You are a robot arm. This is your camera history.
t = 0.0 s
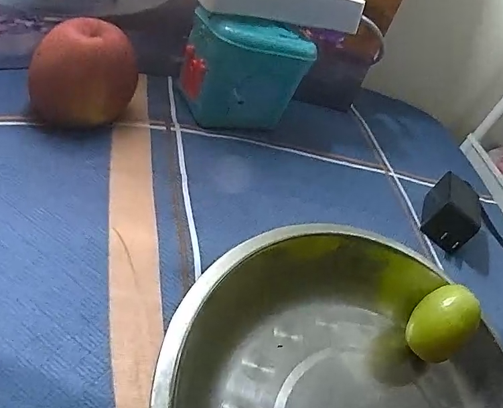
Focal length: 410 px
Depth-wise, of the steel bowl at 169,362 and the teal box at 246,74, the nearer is the steel bowl.
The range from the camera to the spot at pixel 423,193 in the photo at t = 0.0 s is 38.3 centimetres.
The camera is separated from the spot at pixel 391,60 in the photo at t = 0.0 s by 49.8 centimetres.
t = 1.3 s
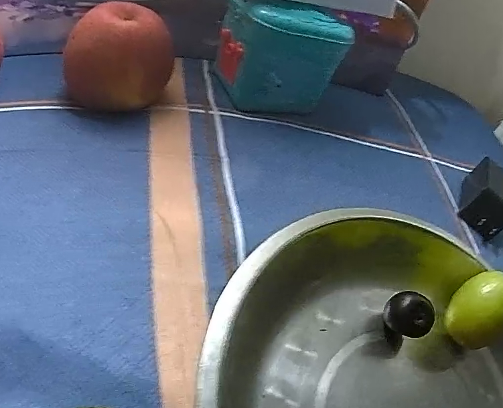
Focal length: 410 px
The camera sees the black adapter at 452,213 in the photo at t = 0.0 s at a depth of 31.1 centimetres.
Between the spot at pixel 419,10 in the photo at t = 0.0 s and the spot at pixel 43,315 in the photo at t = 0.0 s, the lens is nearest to the spot at pixel 43,315 in the photo at t = 0.0 s.
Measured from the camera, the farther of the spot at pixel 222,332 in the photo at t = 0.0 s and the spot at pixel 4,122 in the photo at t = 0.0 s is the spot at pixel 4,122 in the photo at t = 0.0 s.
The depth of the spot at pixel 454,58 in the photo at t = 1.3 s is 49.0 centimetres.
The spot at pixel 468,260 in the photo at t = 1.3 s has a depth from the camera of 23.7 centimetres.
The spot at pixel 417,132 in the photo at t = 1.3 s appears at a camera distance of 39.4 centimetres.
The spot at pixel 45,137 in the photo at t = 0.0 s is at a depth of 25.1 centimetres.
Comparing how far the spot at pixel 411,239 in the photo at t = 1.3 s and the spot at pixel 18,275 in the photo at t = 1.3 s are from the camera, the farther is the spot at pixel 411,239 in the photo at t = 1.3 s.
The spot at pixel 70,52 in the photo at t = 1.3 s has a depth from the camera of 24.1 centimetres.
